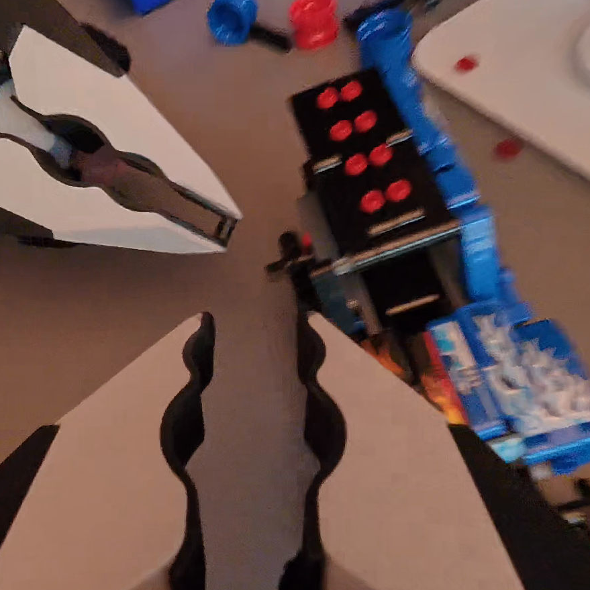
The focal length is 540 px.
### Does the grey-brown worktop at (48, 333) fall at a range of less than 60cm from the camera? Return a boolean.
true

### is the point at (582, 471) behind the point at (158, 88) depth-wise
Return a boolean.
false

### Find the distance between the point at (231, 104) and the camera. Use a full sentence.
The estimated depth of the point at (231, 104) from the camera is 37.4cm.

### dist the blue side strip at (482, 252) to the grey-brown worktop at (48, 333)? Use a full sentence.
The blue side strip at (482, 252) and the grey-brown worktop at (48, 333) sit about 22.7cm from each other.

